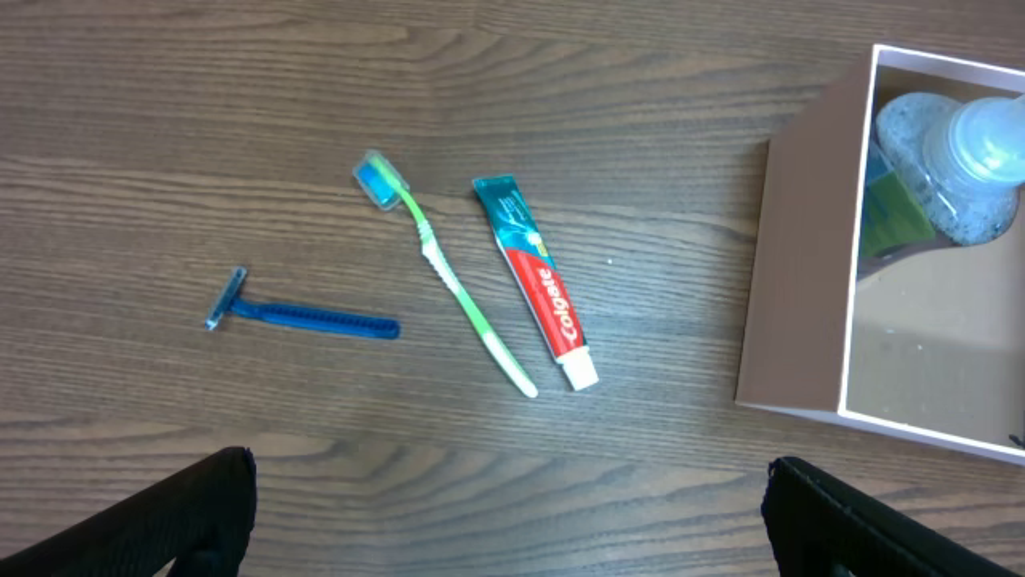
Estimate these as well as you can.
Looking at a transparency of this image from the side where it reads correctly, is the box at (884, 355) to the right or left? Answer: right
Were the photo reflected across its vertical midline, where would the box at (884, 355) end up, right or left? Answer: left
